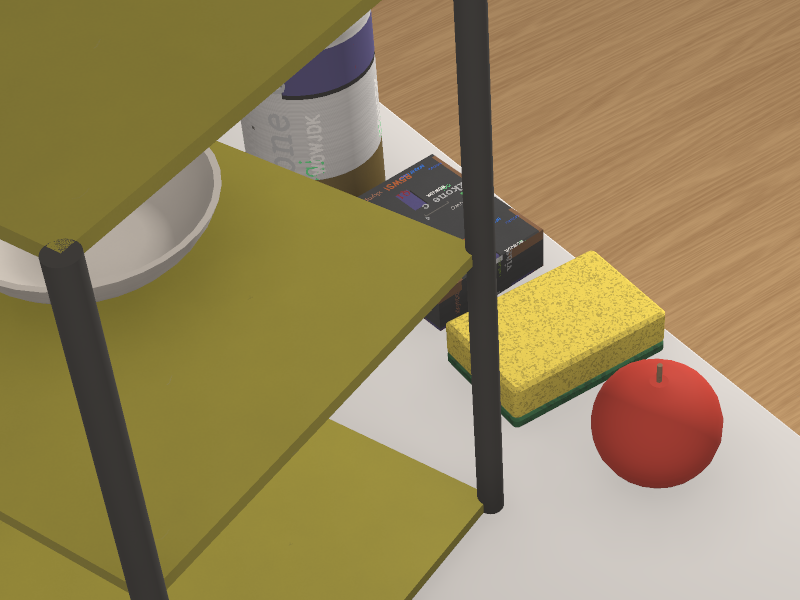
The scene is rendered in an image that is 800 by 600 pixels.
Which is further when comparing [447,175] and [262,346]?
[447,175]

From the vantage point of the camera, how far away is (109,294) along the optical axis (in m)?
0.679

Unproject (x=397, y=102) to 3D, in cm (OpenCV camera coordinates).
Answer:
(-0.4, -28.6, 255.0)

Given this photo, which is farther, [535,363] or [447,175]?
[447,175]

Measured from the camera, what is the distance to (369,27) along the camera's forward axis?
36.02 inches

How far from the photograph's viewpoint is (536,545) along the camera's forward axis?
31.74 inches

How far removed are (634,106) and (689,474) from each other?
69.06 inches

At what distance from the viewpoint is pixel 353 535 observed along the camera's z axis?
80.9 centimetres

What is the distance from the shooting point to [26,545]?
0.817 m

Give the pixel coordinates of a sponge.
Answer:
(563,335)

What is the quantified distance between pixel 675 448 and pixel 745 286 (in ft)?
4.815

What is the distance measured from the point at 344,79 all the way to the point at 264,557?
257 mm

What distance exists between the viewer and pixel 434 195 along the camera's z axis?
3.121 ft

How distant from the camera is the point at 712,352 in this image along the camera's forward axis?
2.141m

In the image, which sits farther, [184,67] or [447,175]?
[447,175]

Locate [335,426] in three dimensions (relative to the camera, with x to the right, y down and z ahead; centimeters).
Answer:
(-3.1, 6.2, 86.0)

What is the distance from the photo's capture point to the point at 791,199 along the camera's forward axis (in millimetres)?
2339

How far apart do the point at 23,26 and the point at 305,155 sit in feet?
1.202
